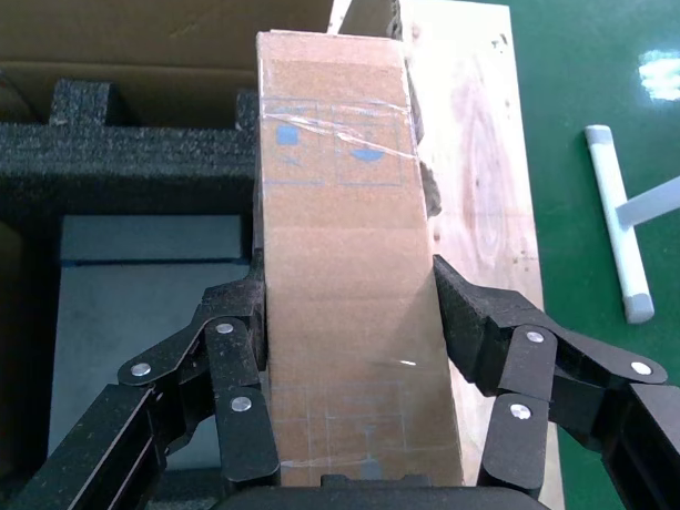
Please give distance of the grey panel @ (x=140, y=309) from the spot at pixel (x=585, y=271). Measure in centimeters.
About 119.5 centimeters, straight-line.

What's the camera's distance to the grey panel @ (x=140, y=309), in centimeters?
Maybe 42.5 centimeters.

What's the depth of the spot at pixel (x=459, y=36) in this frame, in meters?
The camera is 1.194 meters from the spot at pixel (x=459, y=36).

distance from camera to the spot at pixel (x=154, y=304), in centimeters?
Looks like 42.9 centimeters.

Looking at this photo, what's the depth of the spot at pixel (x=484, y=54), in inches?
It's about 47.3 inches away.

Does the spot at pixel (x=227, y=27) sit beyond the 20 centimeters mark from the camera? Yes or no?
yes

